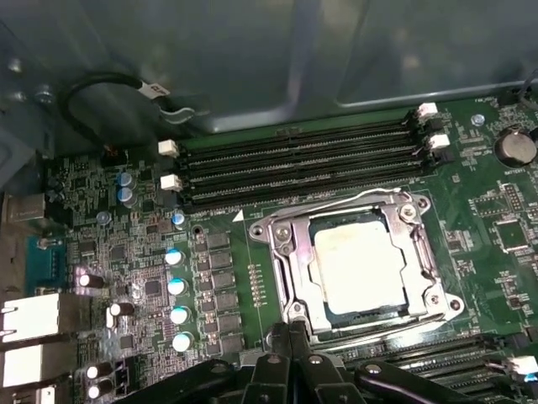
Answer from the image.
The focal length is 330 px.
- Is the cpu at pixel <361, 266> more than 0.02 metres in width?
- yes
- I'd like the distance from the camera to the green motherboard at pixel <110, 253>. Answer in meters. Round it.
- ~0.18 metres
